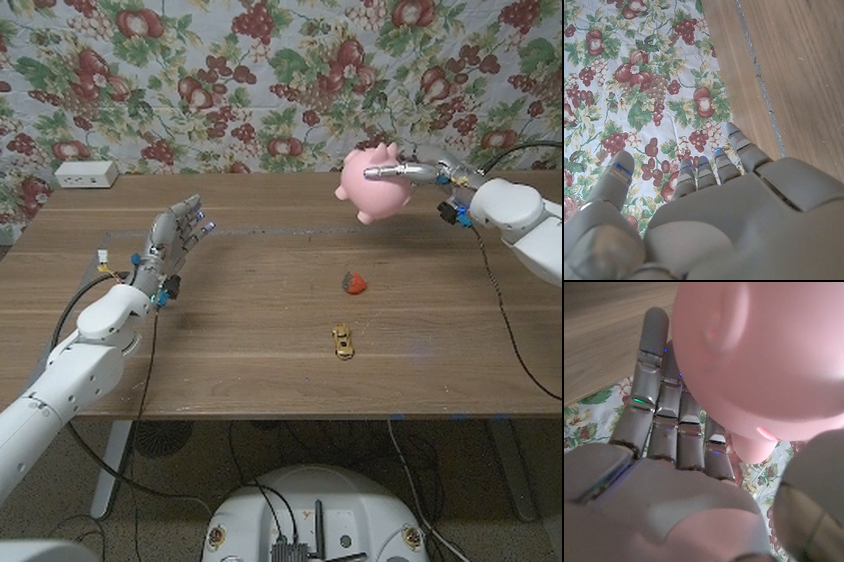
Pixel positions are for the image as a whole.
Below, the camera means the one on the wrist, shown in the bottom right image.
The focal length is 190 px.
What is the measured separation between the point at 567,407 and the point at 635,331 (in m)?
0.21

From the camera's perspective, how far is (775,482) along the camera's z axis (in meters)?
0.47

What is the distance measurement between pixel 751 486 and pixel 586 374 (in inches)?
15.77

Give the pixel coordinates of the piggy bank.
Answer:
(781,339)

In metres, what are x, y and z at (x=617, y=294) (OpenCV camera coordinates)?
(-0.106, -0.149, 0.260)

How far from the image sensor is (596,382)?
40.0cm

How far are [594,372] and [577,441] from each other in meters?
0.14

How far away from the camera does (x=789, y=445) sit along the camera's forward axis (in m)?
0.50

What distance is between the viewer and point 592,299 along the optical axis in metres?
0.25

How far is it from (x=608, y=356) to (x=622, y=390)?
10.9 centimetres

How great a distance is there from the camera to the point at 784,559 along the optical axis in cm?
44.0

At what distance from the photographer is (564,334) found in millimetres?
269

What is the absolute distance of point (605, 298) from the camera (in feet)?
0.84

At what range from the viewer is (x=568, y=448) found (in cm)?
41.1

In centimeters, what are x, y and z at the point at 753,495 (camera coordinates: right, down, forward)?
(12.1, 16.2, 45.5)
